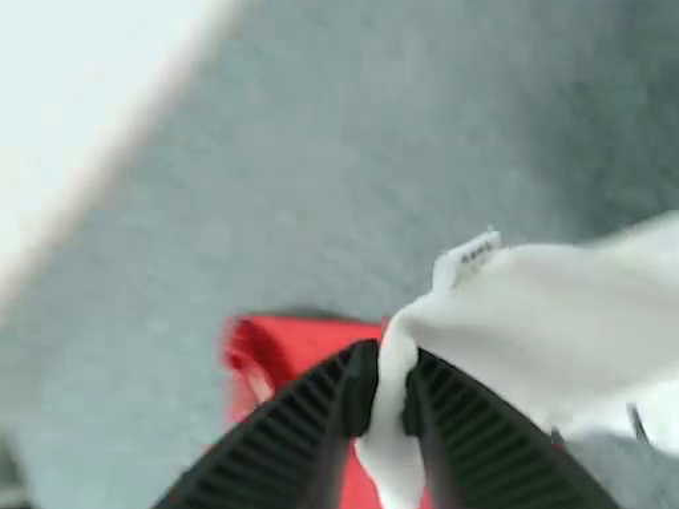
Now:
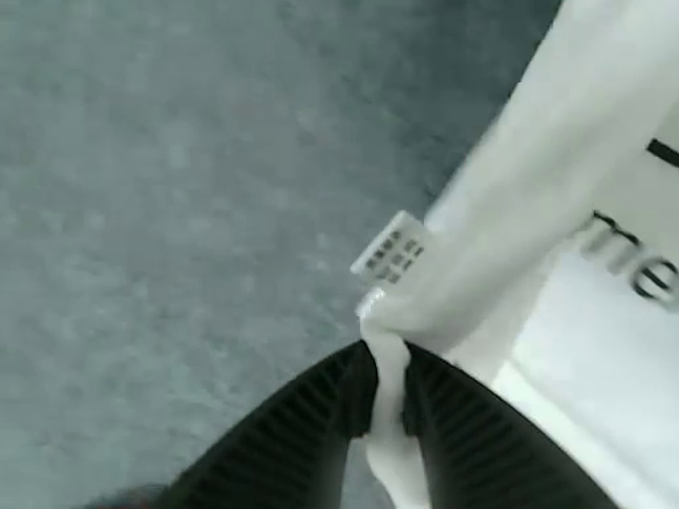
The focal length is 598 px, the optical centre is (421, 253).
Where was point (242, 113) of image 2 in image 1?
[474, 59]
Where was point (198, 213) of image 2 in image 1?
[418, 120]
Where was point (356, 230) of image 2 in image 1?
[528, 155]
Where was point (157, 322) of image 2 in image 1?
[361, 189]
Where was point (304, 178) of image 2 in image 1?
[503, 112]
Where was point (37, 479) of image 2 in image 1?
[227, 285]
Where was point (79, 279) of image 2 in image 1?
[315, 148]
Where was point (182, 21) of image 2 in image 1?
out of view
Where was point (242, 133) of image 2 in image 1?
[469, 72]
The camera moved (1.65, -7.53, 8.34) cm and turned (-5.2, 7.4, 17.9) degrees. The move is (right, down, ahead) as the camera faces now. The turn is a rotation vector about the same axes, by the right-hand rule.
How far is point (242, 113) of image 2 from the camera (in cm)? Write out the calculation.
In image 1: (474, 59)
Lens distortion: small
Corrected for the turn = (474, 59) rotated by (5.2, -7.4, -17.9) degrees = (325, 2)
Disparity in y = 2 - 113 = -111 px
Pixels from centre = 2 - 253 = -251 px
Depth = (focal length * move down - pixels from centre * move ahead) / disparity = (598 * (-7.53) - (-251) * 8.34) / (-111) = (-4502.94 - (-2093.34)) / (-111) = -2409.6 / (-111) = 21.7 cm
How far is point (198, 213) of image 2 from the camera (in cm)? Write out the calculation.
In image 1: (418, 120)
Lens distortion: small
Corrected for the turn = (418, 120) rotated by (5.2, -7.4, -17.9) degrees = (289, 80)
Disparity in y = 80 - 213 = -133 px
Pixels from centre = 80 - 253 = -173 px
Depth = (focal length * move down - pixels from centre * move ahead) / disparity = (598 * (-7.53) - (-173) * 8.34) / (-133) = (-4502.94 - (-1442.82)) / (-133) = -3060.12 / (-133) = 23.0 cm
